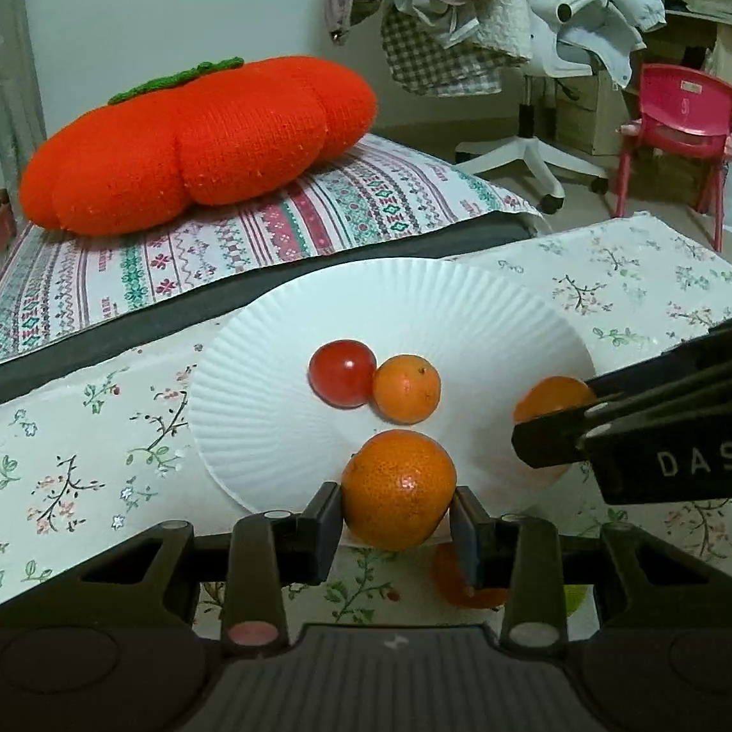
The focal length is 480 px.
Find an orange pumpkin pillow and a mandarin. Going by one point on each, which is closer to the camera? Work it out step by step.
Orange pumpkin pillow: at (229, 136), depth ~ 29.6 cm
Mandarin: at (400, 483), depth ~ 13.7 cm
Compare the depths: 13.7 < 29.6
Answer: mandarin
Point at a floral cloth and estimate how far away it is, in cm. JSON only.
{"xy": [65, 471], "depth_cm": 23.5}
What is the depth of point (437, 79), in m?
1.049
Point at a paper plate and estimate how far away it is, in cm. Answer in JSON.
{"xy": [268, 439], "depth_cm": 23.1}
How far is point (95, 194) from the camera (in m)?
0.285
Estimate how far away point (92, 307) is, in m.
0.300
